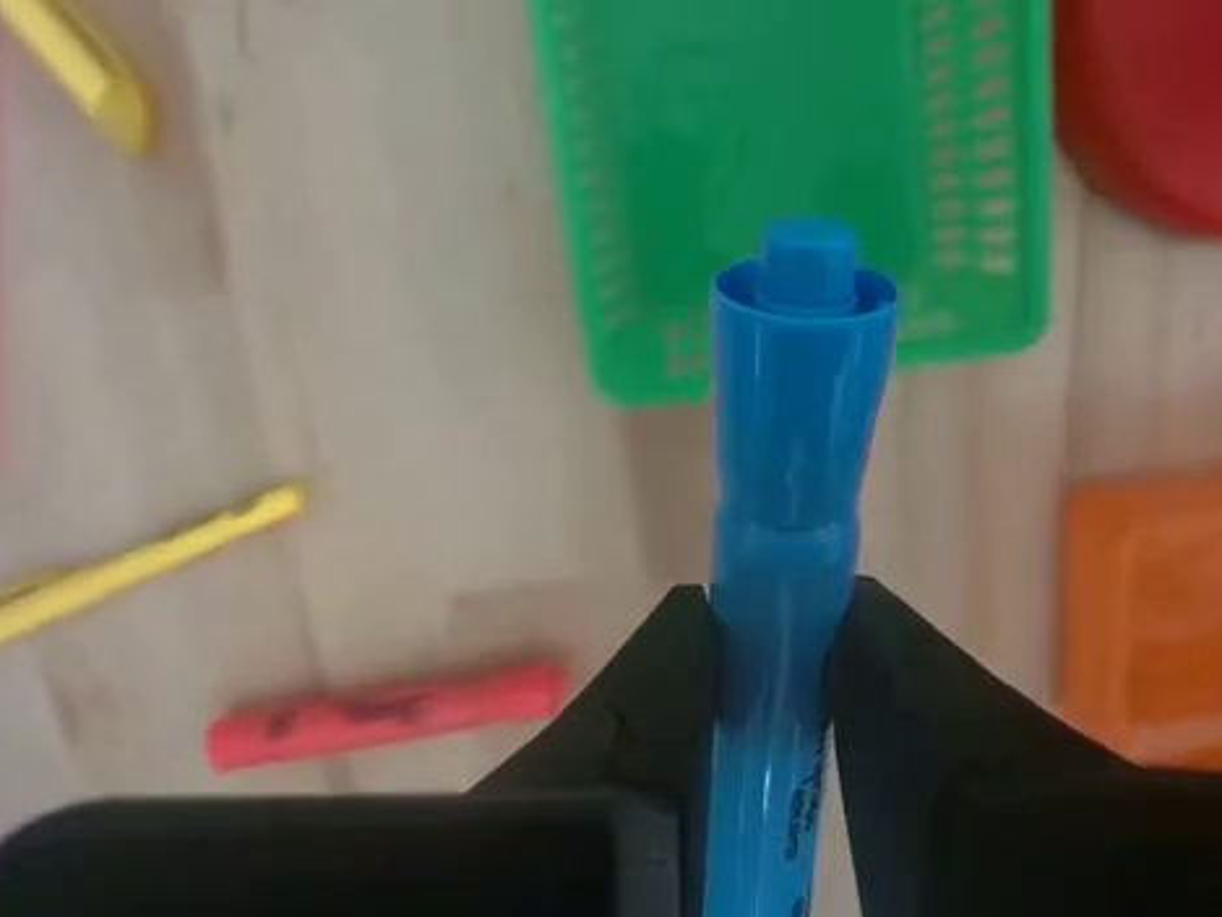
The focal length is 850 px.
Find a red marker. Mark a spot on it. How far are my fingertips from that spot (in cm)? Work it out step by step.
Where the fingertips would meet: pixel (762, 619), depth ~ 10.9 cm
Red marker: pixel (313, 728), depth ~ 27.7 cm
Ahead = object depth - fingertip depth = 27.7 - 10.9 = 16.8 cm
Right of the fingertips ~ -13.2 cm
Down from the fingertips ~ 6.5 cm
Distance = sqrt(ahead**2 + right**2 + down**2) = sqrt(16.8**2 + (-13.2)**2 + 6.5**2) = 22.3 cm
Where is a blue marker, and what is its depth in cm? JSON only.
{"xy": [801, 308], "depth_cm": 7.6}
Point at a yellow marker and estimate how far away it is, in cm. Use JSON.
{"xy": [42, 600], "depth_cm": 26.6}
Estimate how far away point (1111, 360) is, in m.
0.271
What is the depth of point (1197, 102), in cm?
22.4
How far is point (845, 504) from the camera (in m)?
0.085
